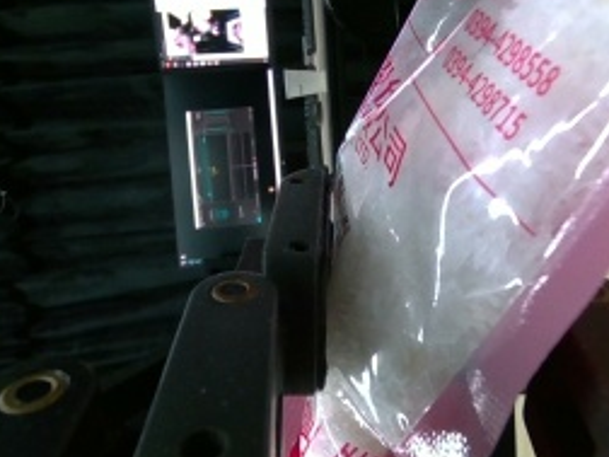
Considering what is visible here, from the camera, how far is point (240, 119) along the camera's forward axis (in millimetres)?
1750

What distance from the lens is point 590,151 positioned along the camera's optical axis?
59mm

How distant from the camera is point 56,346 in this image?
226.2cm

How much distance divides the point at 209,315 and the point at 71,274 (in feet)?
7.70

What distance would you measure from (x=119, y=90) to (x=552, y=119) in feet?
7.35

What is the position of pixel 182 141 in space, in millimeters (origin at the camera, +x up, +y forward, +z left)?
(291, 1779, 401)

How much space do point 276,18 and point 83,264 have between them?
125.8cm

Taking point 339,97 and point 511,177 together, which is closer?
point 511,177

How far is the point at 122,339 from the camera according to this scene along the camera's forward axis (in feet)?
7.39

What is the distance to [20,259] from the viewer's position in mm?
2215

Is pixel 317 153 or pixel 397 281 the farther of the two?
pixel 317 153

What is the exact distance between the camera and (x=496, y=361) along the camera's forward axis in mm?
64

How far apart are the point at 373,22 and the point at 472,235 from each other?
3.705 feet

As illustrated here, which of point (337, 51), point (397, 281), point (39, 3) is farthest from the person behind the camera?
point (39, 3)

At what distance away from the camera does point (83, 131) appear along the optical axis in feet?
7.01

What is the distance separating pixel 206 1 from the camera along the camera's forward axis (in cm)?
163.5

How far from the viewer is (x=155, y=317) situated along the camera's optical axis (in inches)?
88.15

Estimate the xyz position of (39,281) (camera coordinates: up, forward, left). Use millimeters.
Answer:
(-214, 2227, 1065)

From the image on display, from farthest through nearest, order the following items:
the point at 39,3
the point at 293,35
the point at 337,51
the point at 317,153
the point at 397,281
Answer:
the point at 39,3
the point at 293,35
the point at 317,153
the point at 337,51
the point at 397,281

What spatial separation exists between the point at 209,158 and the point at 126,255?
677 millimetres

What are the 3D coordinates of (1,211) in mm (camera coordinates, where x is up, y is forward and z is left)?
(69, 2189, 1200)

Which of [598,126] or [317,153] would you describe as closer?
[598,126]

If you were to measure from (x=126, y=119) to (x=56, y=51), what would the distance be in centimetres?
36.4
